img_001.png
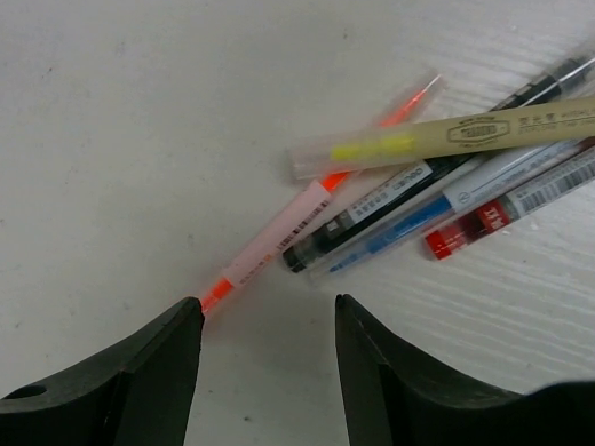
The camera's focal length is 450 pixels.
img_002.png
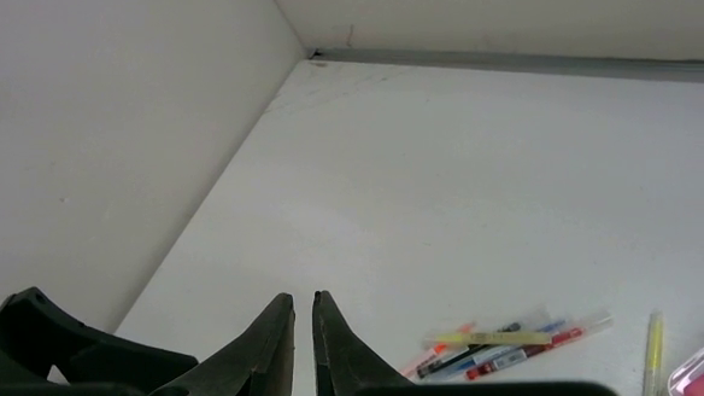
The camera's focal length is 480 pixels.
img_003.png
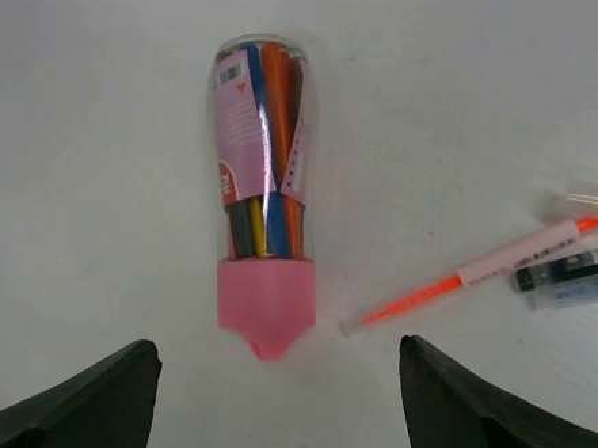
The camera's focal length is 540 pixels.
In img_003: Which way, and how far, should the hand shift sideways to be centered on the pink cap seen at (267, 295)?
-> Left by 6 millimetres
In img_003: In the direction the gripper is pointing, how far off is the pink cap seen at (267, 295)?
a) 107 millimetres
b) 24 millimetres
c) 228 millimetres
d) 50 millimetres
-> d)
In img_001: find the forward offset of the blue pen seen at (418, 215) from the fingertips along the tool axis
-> 23 millimetres
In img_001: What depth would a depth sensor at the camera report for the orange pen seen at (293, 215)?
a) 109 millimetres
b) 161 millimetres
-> b)
